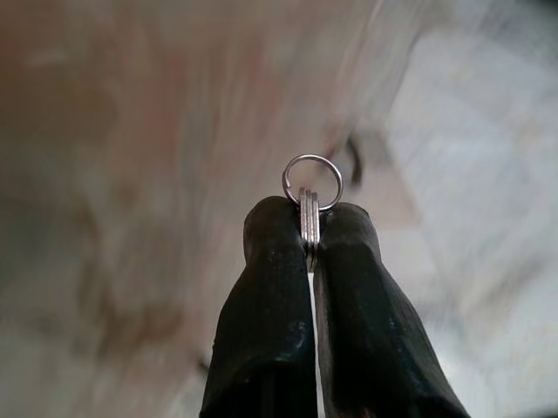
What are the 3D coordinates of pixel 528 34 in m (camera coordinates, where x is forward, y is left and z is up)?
(0.916, -0.649, 0.455)

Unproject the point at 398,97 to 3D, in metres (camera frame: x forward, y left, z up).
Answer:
(0.847, -0.282, 0.265)

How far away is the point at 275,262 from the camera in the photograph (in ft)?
0.236

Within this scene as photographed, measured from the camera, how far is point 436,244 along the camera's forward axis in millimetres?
753

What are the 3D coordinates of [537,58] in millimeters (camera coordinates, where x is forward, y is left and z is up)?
(897, -658, 383)

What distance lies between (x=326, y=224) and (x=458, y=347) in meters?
0.723

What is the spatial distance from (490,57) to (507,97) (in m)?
0.119

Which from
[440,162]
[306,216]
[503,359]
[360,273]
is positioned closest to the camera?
[360,273]

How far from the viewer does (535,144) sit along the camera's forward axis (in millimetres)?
841

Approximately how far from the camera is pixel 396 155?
0.811m

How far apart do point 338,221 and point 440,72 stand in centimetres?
93.6

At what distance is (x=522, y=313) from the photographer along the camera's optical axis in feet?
2.319

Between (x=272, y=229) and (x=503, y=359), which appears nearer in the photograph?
(x=272, y=229)

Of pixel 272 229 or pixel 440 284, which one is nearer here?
pixel 272 229

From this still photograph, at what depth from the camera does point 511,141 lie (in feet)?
2.754

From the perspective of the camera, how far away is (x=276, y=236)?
0.264 feet

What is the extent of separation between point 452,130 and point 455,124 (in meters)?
0.016

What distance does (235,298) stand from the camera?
7.6 centimetres

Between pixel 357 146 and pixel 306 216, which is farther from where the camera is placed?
pixel 357 146

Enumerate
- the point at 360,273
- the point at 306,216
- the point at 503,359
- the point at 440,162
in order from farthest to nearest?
the point at 440,162, the point at 503,359, the point at 306,216, the point at 360,273

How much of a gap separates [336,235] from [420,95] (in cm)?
88.4

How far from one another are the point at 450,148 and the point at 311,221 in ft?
2.774

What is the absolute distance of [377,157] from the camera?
806mm
